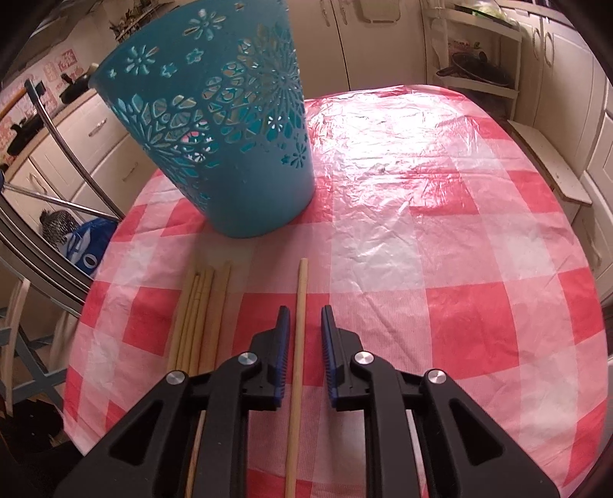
direct distance the surface at [264, 84]–the surface at [464, 254]: 6.0 in.
the surface at [294, 335]/the surface at [130, 219] closer to camera: The surface at [294, 335].
point-to-point distance the surface at [394, 284]–the surface at [130, 219]: 12.0 in.
more distant: the surface at [264, 323] or the surface at [264, 84]: The surface at [264, 323].
the surface at [354, 86] distance from viewpoint: 33.9 in.
distance from the surface at [354, 86] to the surface at [294, 335]: 44.4 in.
